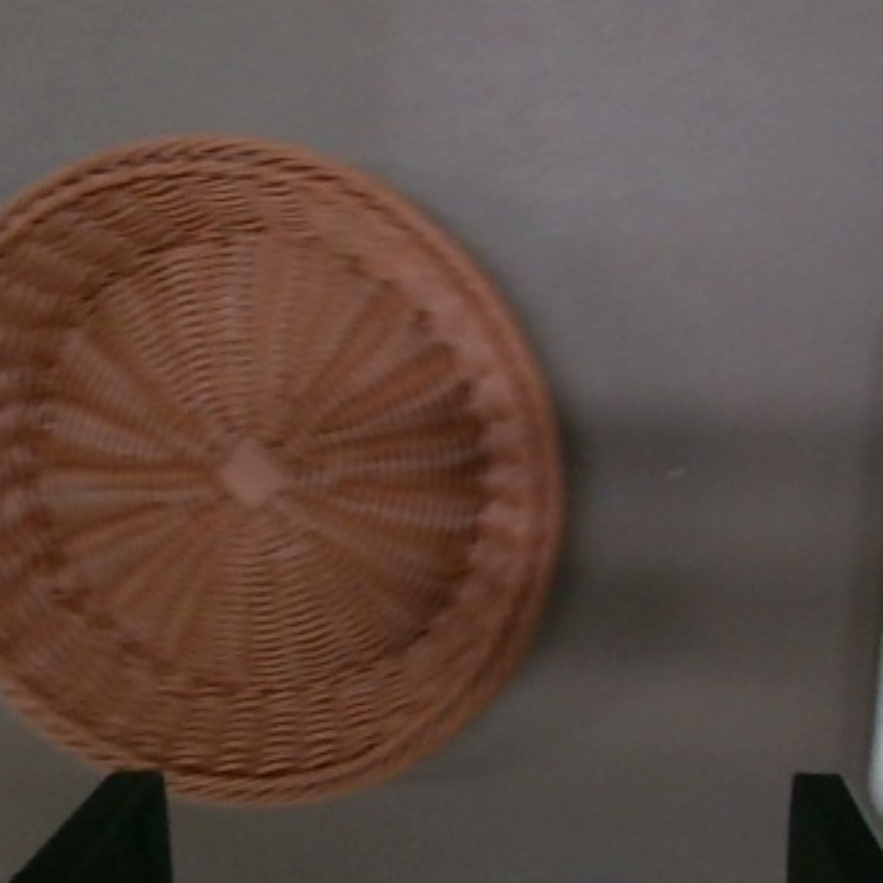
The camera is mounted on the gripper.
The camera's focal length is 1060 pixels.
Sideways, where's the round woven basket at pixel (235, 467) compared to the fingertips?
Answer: 13.9 centimetres to the left
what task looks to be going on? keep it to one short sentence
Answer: it's not clear, but the open gripper is near an empty basket, so it may be about to put something in it or move it.
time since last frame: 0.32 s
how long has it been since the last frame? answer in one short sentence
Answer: it's been 0.32 s since the last frame.
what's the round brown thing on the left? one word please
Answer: basket
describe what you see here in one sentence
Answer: an empty round brown wicker basket sits on a plain grey surface, with two dark gripper fingertips poking in at the bottom corners and a sliver of something white at the right edge.
